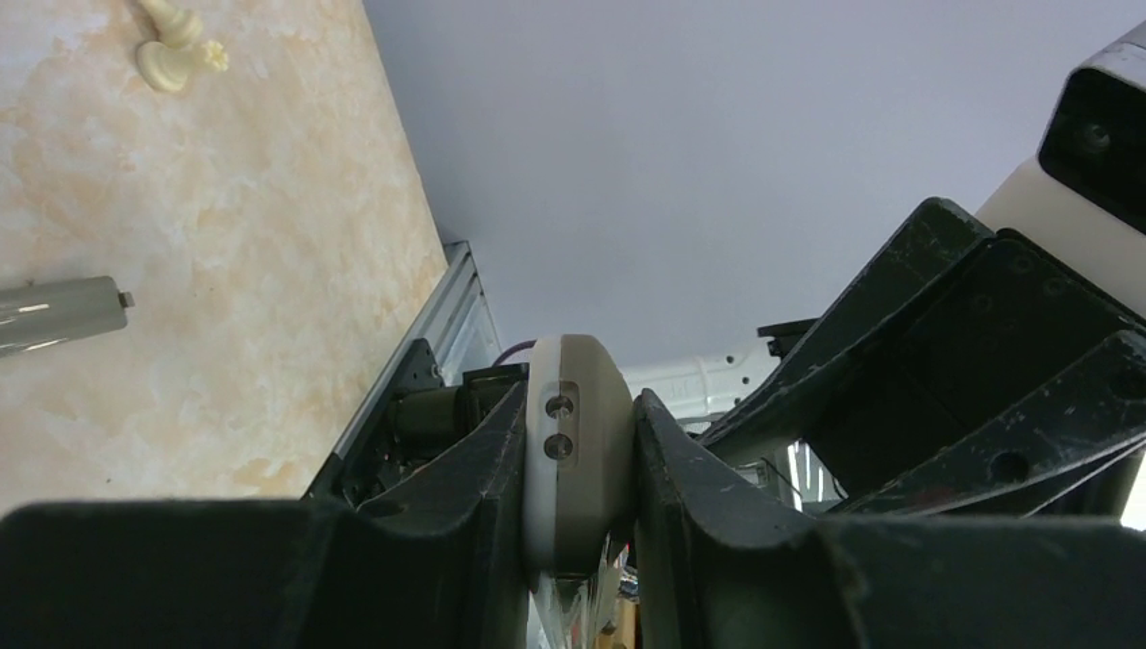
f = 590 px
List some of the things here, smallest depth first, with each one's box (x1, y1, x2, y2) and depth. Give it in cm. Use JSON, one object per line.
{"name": "gray cylindrical object", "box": [0, 277, 134, 357], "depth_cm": 22.7}
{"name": "cream chess piece", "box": [136, 41, 228, 92], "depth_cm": 30.2}

